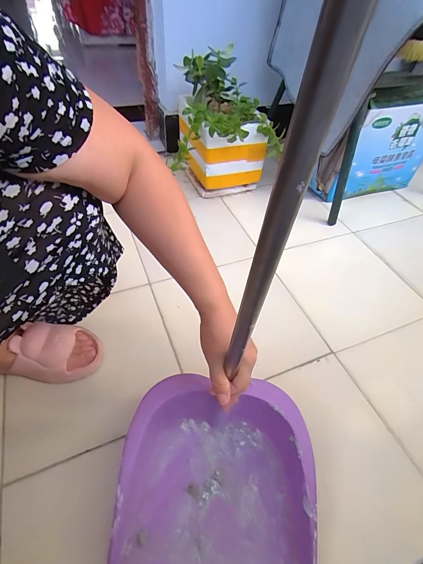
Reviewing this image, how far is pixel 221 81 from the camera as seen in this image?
0.849 m

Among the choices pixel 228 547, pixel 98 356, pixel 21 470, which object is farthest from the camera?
pixel 98 356

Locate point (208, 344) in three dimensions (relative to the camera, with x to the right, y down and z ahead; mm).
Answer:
(-4, 77, 366)

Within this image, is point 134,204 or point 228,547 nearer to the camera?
point 134,204

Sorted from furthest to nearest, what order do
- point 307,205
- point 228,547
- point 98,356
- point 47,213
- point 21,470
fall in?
1. point 307,205
2. point 98,356
3. point 21,470
4. point 228,547
5. point 47,213

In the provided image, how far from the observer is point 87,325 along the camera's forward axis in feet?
1.989

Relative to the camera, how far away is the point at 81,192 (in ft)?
1.000

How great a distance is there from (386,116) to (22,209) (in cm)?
85.7

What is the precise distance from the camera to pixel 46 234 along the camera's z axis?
11.04 inches

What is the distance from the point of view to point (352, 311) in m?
0.677

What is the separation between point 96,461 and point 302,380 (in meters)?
0.378

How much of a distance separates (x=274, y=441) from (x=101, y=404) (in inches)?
11.77

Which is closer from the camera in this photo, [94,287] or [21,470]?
[21,470]

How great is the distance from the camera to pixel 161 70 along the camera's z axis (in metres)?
0.985

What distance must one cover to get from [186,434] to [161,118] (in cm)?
103.6

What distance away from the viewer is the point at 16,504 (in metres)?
0.429

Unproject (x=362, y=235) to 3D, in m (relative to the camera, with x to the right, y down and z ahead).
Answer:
(0.445, -0.137, 0.877)

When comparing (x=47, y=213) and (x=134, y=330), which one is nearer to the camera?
(x=47, y=213)

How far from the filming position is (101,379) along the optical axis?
21.29 inches

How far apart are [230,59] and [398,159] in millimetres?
572

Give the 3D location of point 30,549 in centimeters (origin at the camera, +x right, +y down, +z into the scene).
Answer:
(-24.3, 35.9, 40.0)

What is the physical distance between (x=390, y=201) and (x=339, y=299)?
50.5 cm

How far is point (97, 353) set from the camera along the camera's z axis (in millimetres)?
564
